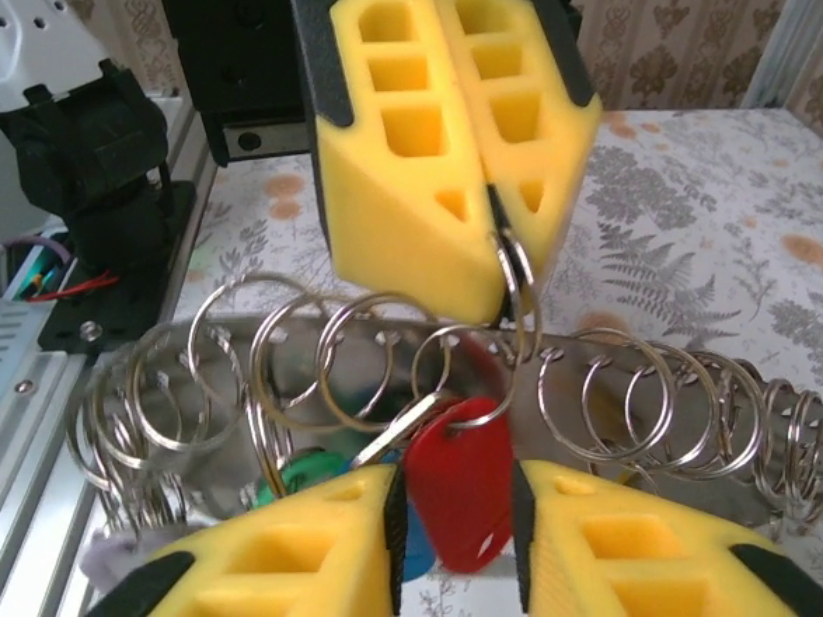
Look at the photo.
1. What planar move lines the claw up with the red plastic-headed key at x=454, y=520, no forward motion?
0.0 inches left, then 0.7 inches down
2. Report the distance the red plastic-headed key at x=454, y=520 lies ahead of the fingertips along the gripper's heading.
0.3 inches
